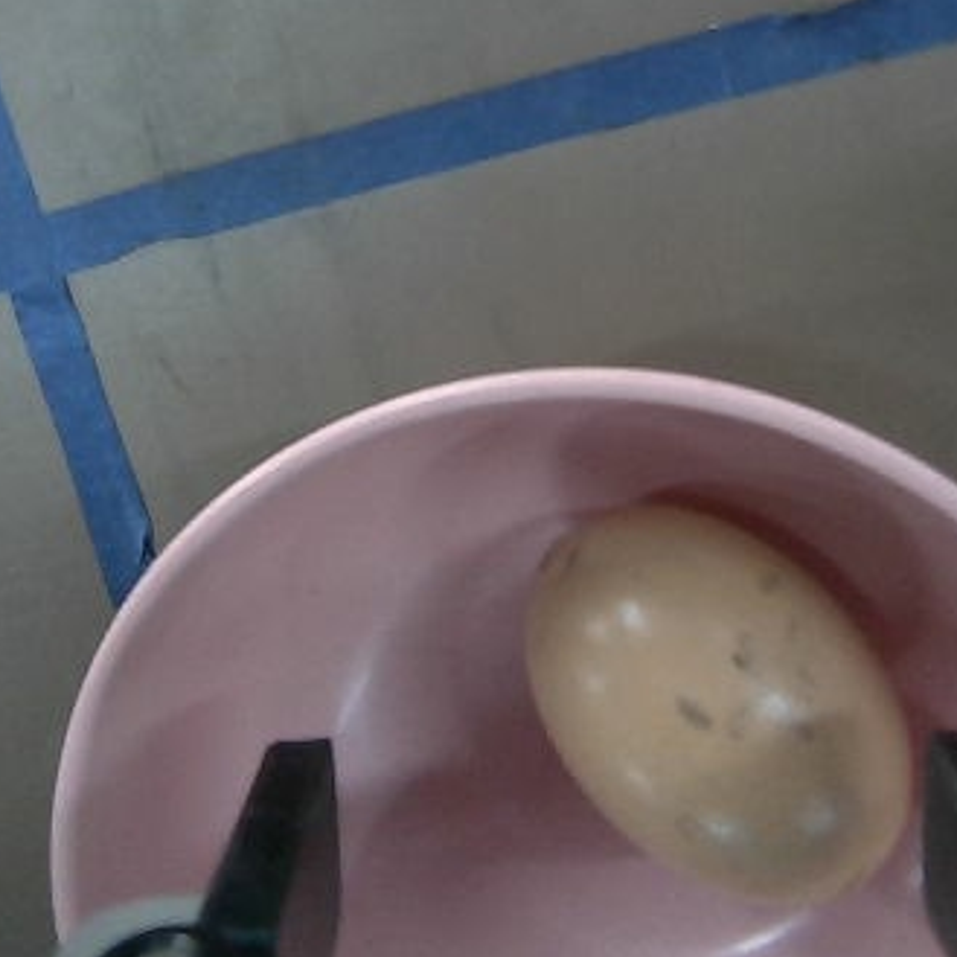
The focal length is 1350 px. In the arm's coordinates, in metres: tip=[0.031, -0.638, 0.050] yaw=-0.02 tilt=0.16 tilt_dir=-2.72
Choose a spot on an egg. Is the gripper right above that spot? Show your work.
Egg: at (717, 702)
Going straight down, the gripper lands at: (630, 751)
Gap right in the image ~ 0.011 m
Gap up in the image ~ 0.007 m
Image right, in the arm's axes = (cos(yaw), sin(yaw)) = (cos(-0.02), sin(-0.02)) = (1.000, -0.020)
Image up, in the arm's axes = (-sin(yaw), cos(yaw)) = (0.020, 1.000)
Move = gap right * image right + gap up * image up = 0.011 * (1.000, -0.020) + 0.007 * (0.020, 1.000) = (0.011, 0.007) m
Goal = tip + move = (0.031, -0.638) + (0.011, 0.007) = (0.042, -0.631) m
Distance to move = sqrt(0.011**2 + 0.007**2) = 0.013 m
Lined up (within 0.02 m)? 0.013 < 0.02, so yes
